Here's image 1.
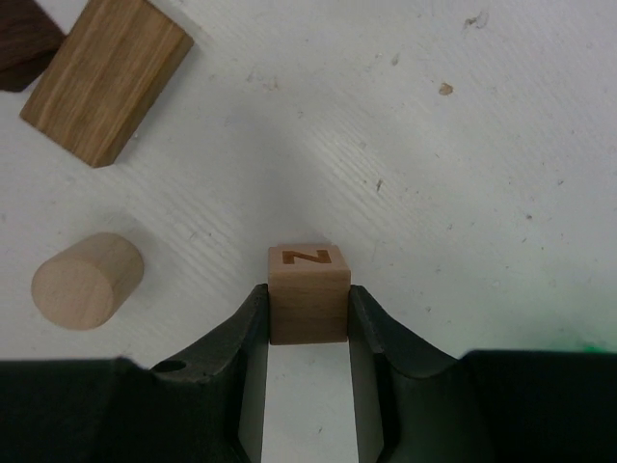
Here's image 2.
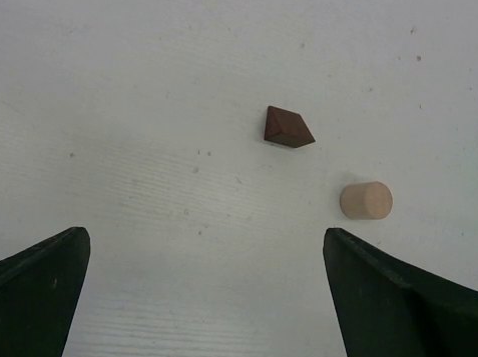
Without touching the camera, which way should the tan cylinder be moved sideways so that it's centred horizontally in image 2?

Left

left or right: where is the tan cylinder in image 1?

Left

